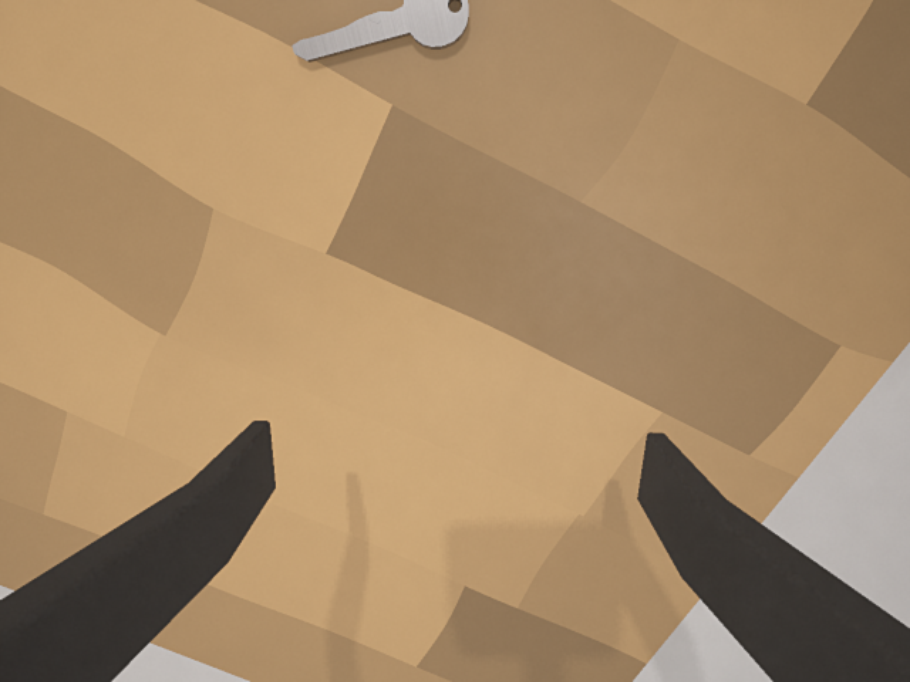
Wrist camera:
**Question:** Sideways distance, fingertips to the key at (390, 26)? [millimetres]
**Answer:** I'd say 20 mm to the left.

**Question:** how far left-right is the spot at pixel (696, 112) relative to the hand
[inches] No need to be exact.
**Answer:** Should be 3 in to the right.

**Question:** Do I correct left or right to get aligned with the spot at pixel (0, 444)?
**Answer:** The spot at pixel (0, 444)? left.

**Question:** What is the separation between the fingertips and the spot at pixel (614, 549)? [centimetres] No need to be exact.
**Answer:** I estimate 11 cm.

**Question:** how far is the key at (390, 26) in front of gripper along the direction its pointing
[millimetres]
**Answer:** Approx. 56 mm.

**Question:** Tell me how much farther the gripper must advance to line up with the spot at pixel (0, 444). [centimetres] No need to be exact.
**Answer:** 6 cm.

